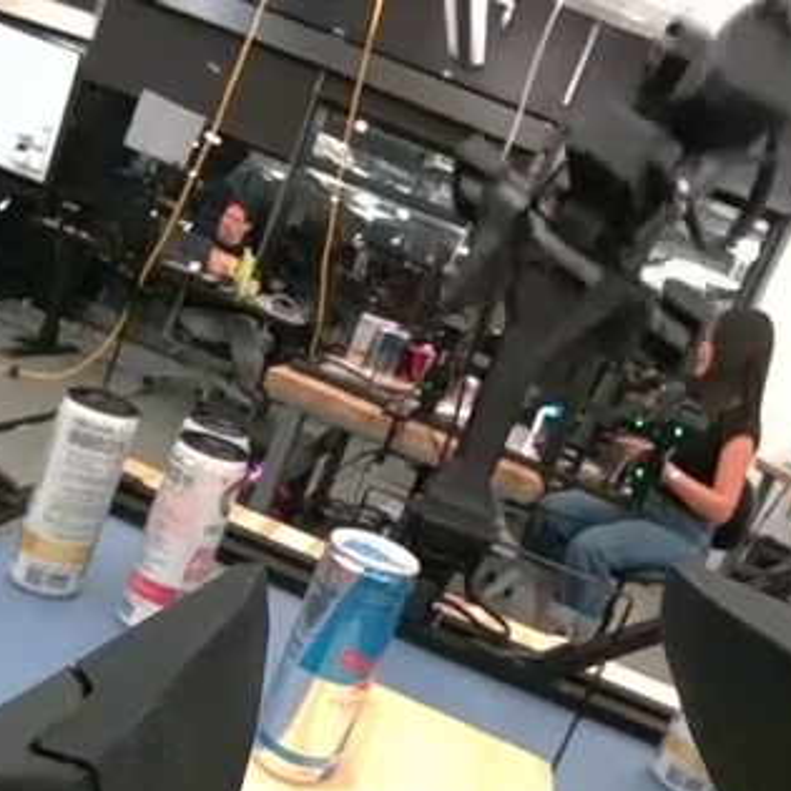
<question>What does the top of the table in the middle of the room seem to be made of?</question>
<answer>It seems to be made of wood.</answer>
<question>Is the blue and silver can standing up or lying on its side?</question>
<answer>Standing upright</answer>
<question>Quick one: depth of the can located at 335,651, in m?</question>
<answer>In camera coordinates, the can located at 335,651 has a depth of 0.418 m.</answer>
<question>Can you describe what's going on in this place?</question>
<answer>This looks like a robotics lab or workshop, with drinks cans on a blue surface in front and a black robot arm behind them. Two people are sitting in the background near tables cluttered with equipment. Yellow cables hang down from above, and large dark windows reflect the lights.</answer>
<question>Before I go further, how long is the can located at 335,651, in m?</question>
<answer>The true length of the can located at 335,651, not its pixel size, is 0.142 m.</answer>
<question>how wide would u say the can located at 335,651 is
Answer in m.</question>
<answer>For the can located at 335,651, the width is 0.049 m.</answer>
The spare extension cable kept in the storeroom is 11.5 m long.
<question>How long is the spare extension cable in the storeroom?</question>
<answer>11.5 m</answer>
